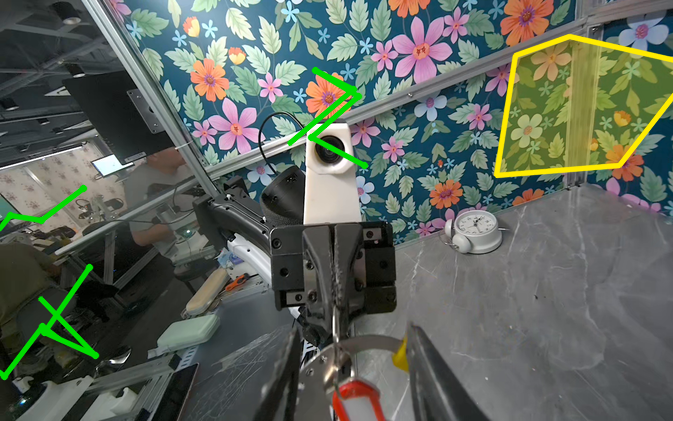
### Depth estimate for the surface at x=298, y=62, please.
583 millimetres

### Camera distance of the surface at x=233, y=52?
565 millimetres

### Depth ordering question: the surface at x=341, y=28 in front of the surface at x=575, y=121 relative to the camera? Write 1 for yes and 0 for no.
1

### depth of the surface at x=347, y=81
605 millimetres

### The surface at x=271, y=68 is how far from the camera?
584 millimetres

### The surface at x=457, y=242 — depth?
611 millimetres

